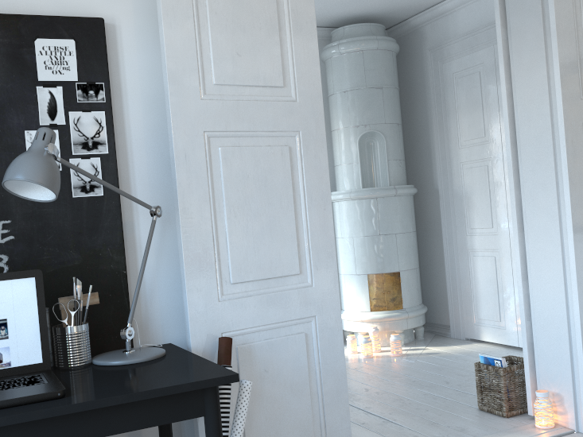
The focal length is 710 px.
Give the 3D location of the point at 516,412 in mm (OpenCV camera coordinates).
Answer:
(1200, 1037, 3770)

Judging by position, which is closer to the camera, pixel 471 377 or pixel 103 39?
pixel 103 39

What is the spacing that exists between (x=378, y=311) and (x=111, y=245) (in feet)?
12.3

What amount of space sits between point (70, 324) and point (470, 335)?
4333 mm

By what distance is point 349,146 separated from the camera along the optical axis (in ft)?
19.6

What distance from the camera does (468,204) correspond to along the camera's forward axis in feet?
19.0

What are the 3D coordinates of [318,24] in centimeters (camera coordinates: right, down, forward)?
(23, -169, 615)

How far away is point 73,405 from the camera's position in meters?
1.67

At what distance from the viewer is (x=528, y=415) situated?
12.3ft

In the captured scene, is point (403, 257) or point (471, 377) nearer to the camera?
point (471, 377)

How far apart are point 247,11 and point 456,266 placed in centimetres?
388

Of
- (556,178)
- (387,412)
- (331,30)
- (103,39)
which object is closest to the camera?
(103,39)

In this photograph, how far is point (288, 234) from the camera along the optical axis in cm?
267

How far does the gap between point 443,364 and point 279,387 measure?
279 cm

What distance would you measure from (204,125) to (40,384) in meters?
1.08

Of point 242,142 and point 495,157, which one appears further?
point 495,157

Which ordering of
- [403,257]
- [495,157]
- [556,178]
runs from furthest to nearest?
[403,257], [495,157], [556,178]

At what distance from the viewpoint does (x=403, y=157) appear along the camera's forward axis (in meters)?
6.09

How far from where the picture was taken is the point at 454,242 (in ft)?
19.6

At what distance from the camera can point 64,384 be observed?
1905 millimetres

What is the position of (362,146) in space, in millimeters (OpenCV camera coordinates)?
(599, -609, 5990)

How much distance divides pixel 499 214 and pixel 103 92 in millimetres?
3793

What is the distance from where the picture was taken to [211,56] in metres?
2.53
